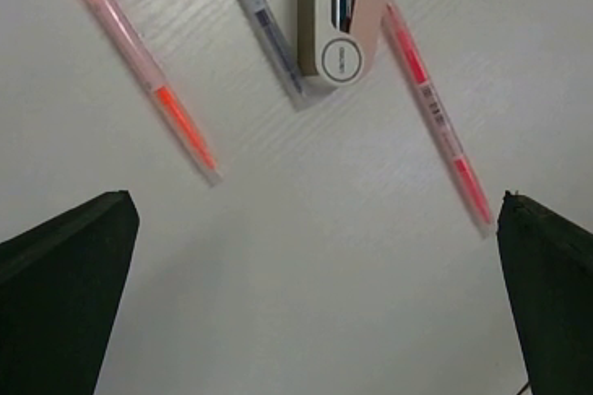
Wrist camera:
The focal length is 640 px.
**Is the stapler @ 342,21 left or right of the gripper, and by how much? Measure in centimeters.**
right 0.9

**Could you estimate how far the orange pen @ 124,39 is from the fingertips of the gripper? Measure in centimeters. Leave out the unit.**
17.4

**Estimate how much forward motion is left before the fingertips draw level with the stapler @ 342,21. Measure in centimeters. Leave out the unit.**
15.7

